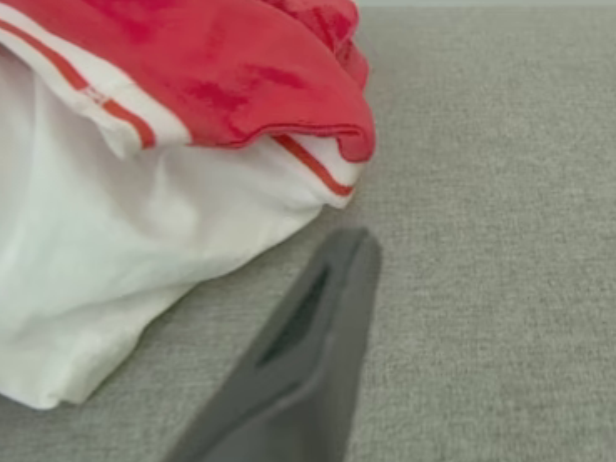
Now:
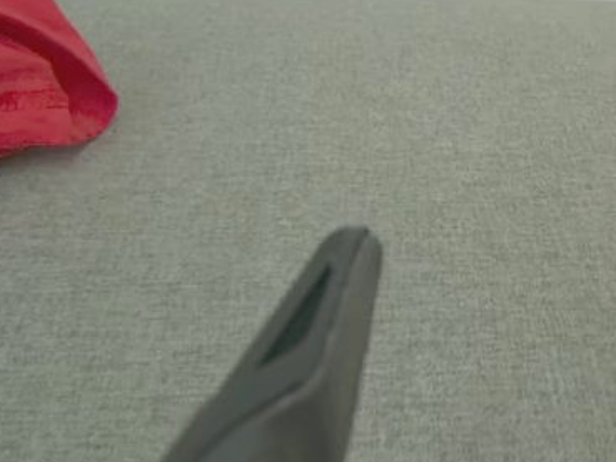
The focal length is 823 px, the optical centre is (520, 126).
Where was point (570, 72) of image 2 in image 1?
out of view
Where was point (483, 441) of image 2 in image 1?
out of view
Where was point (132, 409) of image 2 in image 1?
out of view
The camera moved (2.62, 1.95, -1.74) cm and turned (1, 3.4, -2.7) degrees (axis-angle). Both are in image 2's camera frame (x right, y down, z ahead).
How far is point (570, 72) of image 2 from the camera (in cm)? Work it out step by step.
In image 1: out of view, so can't triangulate
Depth ~ 33.3 cm
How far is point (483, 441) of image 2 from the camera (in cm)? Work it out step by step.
In image 1: out of view, so can't triangulate
Depth ~ 18.8 cm
